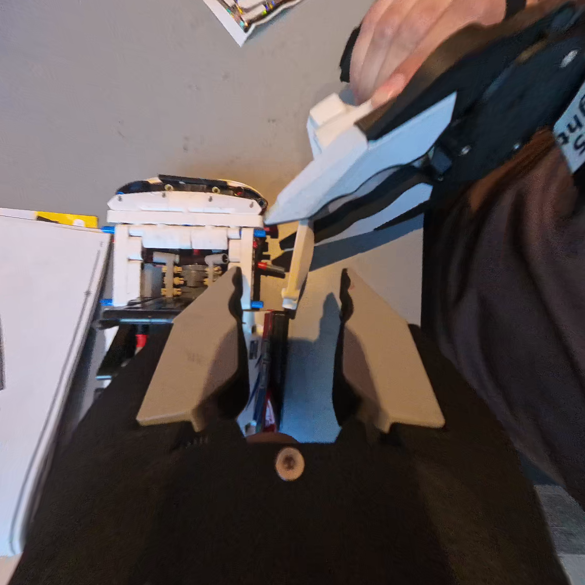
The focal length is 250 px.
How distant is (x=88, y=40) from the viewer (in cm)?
21.4

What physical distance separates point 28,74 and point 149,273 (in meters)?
0.222

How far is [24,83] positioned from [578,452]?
0.535 m

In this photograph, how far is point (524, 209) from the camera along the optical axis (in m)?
0.192

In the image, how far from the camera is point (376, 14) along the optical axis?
14.1 centimetres

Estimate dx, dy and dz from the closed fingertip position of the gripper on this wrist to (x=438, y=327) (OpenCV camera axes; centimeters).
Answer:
(15.8, 5.3, 11.3)

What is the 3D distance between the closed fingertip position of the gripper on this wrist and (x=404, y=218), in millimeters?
90

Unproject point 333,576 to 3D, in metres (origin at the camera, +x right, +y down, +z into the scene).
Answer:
(0.006, 0.043, 0.037)

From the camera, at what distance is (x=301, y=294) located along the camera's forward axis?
0.688 feet

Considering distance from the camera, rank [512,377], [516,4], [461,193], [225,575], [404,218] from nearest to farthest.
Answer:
[225,575], [516,4], [404,218], [512,377], [461,193]

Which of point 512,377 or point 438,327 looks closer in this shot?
point 512,377

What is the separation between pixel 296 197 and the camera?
5.03 inches

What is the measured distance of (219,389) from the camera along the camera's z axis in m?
0.068

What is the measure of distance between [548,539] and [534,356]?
0.206 metres

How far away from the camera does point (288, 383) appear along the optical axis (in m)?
0.208

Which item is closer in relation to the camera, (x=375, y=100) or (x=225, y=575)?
(x=225, y=575)

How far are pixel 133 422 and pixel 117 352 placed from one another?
109 mm

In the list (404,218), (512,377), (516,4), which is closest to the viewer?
(516,4)

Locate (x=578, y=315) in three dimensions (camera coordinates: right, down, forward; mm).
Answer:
(193, 15, 165)

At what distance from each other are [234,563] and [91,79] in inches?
13.04

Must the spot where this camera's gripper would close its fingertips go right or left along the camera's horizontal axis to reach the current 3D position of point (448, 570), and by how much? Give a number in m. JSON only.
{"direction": "right", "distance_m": 0.024}

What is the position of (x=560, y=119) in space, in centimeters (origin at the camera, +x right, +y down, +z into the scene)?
(14.0, -9.1, 12.8)

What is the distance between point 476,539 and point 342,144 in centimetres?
13.3

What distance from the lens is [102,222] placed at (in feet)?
0.687

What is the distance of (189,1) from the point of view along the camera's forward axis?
217mm

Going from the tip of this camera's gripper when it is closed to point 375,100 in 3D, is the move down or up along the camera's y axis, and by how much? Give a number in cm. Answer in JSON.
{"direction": "up", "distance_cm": 7.8}

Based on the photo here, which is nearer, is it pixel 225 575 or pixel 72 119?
pixel 225 575
